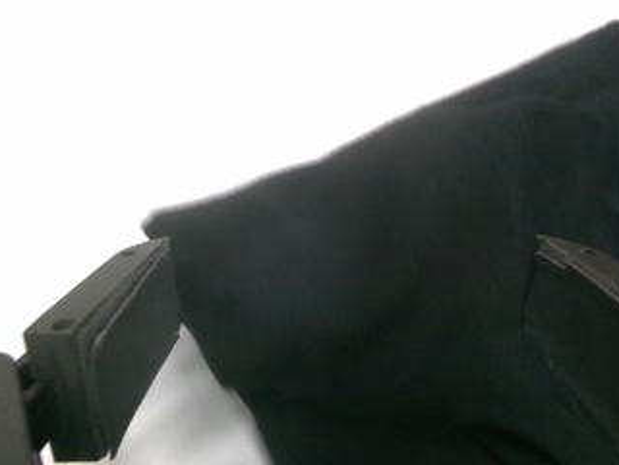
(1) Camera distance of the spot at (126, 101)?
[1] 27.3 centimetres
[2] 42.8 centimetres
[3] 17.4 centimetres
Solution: [3] 17.4 centimetres
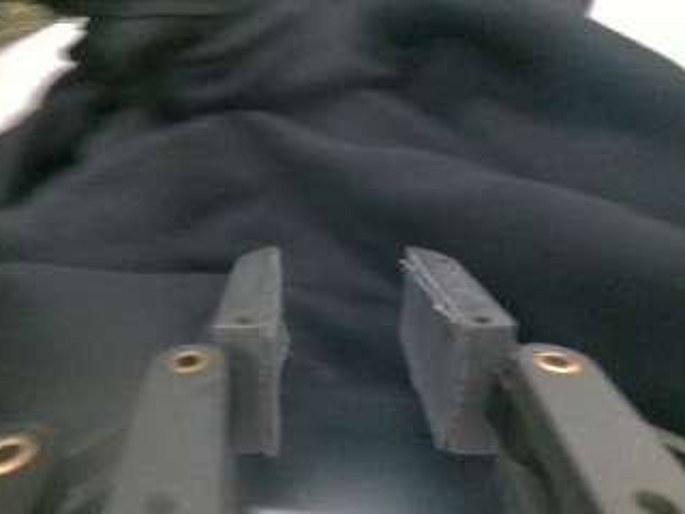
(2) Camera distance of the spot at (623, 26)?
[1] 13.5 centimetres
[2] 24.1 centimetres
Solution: [2] 24.1 centimetres
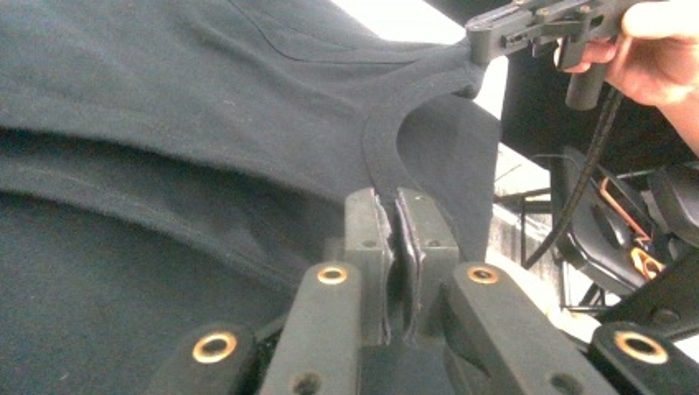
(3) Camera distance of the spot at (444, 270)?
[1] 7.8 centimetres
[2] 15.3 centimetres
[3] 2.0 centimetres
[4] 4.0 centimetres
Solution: [1] 7.8 centimetres
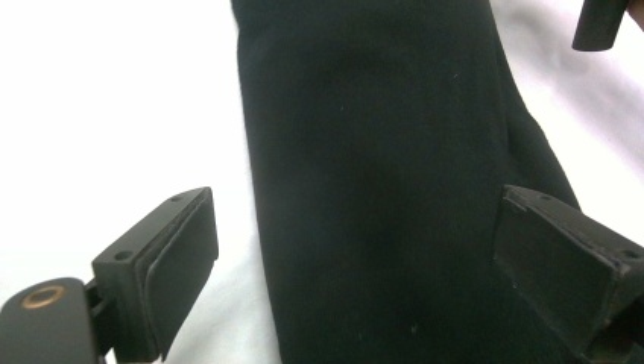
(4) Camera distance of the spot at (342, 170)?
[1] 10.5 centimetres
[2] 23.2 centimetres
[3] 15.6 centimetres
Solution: [3] 15.6 centimetres
